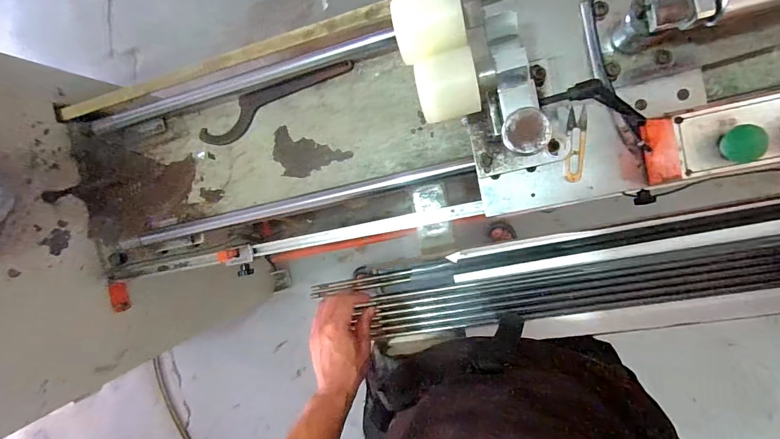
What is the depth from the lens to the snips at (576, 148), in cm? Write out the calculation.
Edge pixels: (581, 105), (573, 183)
Actual span parallel to the image plane ≈ 10.7 cm
Span in the image = √((581 - 573)² + (183 - 105)²) = 78 px
Focal length ≈ 390 px
Depth = focal length · actual span / span in the image = 390 · 10.7 / 78 = 53.5 cm
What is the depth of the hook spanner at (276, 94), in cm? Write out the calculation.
Edge pixels: (208, 144), (343, 61)
Actual span parallel to the image plane ≈ 29.2 cm
Span in the image = √((343 - 208)² + (144 - 61)²) = 158 px
Depth = focal length · actual span / span in the image = 390 · 29.2 / 158 = 72.1 cm
